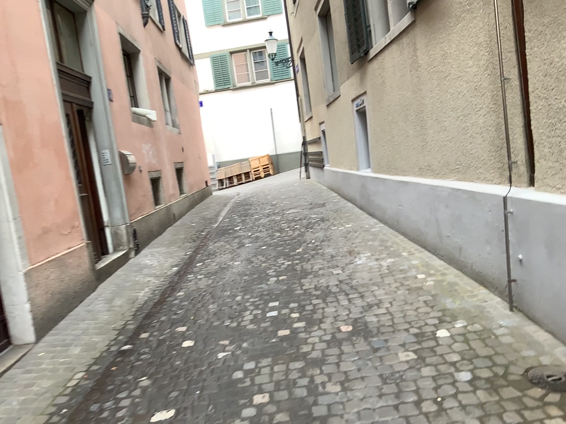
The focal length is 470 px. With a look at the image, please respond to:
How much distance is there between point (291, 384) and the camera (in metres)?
2.71

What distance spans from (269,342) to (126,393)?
989mm

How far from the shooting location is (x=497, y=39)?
3.10 metres

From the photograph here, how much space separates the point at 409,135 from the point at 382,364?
9.58 ft

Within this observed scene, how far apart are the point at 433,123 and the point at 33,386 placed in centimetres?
389

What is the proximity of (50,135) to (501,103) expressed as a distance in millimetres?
3846

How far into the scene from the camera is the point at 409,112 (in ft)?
16.0

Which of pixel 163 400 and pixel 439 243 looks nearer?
pixel 163 400

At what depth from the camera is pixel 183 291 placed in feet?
15.6

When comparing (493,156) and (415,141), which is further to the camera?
(415,141)

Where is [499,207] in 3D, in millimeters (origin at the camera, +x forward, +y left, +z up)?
(3396, -1600, 33)

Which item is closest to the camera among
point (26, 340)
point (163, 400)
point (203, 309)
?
point (163, 400)

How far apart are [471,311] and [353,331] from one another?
2.70 feet

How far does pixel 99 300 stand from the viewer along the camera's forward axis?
15.5 feet

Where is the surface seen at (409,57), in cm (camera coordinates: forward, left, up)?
(457, -127, 151)

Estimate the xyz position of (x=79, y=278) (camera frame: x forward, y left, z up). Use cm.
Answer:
(437, 184, -61)

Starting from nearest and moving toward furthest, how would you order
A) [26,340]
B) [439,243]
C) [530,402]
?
[530,402] < [26,340] < [439,243]

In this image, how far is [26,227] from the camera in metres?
3.93

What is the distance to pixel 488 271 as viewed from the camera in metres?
3.67

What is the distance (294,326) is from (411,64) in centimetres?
279

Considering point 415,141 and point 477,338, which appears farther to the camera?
point 415,141

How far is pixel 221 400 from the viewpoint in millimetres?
2674

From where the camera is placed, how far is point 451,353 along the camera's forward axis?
109 inches
